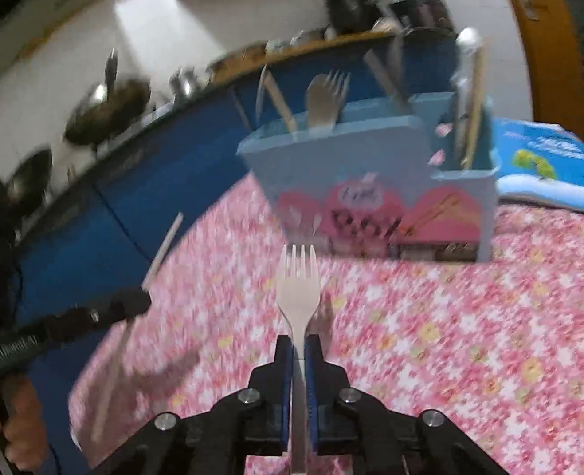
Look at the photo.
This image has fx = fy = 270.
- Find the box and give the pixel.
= (384, 178)
